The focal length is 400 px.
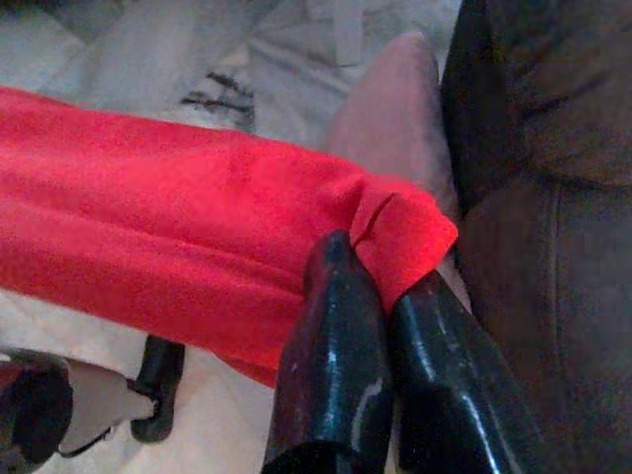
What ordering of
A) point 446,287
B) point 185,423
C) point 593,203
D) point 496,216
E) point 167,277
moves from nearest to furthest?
1. point 446,287
2. point 167,277
3. point 593,203
4. point 496,216
5. point 185,423

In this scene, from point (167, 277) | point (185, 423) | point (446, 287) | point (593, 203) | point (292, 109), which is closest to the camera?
point (446, 287)

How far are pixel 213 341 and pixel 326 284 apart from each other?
4.5 centimetres

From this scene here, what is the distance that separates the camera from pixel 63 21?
0.93 m

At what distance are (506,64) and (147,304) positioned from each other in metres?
0.25

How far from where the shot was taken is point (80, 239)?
10.6cm

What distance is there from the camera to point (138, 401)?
1.841 feet

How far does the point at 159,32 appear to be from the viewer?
0.89 metres

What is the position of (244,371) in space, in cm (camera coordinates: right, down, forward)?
(-1.9, 3.6, 10.1)

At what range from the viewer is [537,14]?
21.6 cm

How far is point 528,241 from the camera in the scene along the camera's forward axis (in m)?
0.30

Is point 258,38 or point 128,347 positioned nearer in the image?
point 128,347

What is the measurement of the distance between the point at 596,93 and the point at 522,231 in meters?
0.12

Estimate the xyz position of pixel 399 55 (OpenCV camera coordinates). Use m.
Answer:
(0.094, -0.202, 0.458)

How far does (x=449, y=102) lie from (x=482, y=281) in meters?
0.20

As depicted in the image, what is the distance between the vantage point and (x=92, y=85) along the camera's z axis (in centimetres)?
87.1

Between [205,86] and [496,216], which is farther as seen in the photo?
[205,86]

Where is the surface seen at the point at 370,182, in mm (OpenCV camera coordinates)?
(13, -12, 96)

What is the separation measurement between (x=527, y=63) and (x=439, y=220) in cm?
20.6

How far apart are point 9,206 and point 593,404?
33.3 centimetres

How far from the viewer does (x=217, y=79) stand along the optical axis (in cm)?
84.0

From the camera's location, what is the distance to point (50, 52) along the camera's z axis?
0.91 m

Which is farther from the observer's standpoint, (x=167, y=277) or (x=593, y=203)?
(x=593, y=203)
